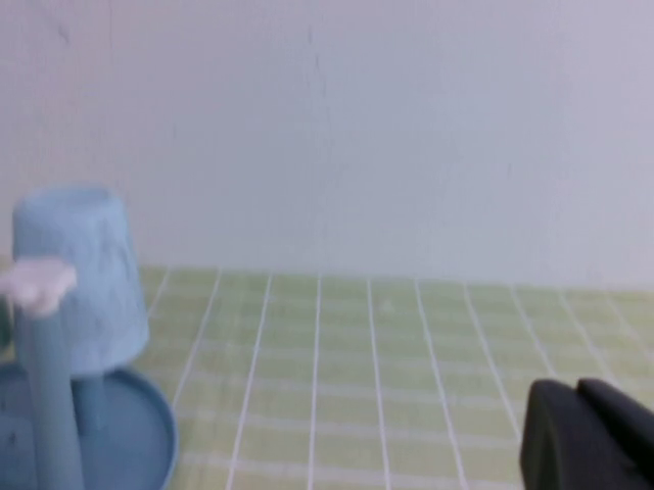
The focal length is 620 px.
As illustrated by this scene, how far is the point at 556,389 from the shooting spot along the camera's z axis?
0.357 ft

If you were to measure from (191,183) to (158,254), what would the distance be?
8.3cm

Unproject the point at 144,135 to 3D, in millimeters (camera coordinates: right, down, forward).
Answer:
(-160, -109, 552)

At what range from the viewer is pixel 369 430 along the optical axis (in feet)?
1.410

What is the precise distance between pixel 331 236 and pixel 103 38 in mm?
264

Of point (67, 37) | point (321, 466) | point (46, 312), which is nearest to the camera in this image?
point (46, 312)

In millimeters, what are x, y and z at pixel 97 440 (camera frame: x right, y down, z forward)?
(-143, 115, 393)

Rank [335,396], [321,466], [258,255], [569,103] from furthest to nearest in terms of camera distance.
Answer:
[258,255] → [569,103] → [335,396] → [321,466]

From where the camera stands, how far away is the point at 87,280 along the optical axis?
1.112ft

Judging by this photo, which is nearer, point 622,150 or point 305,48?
point 305,48

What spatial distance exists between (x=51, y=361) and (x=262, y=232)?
0.321 m

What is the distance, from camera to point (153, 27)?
50.6 cm

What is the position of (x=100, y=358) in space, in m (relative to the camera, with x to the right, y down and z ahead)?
(-0.128, 0.057, 0.356)

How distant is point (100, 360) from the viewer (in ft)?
1.167

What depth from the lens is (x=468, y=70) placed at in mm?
533

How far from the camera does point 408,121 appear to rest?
1.819 feet

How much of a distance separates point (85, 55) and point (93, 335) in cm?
27.8

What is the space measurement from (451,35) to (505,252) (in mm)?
225

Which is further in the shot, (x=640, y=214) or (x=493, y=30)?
(x=640, y=214)

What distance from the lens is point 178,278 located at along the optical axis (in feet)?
1.934

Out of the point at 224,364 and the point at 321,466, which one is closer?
the point at 321,466

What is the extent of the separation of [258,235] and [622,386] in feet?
1.133

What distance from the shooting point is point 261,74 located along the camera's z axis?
52.8cm
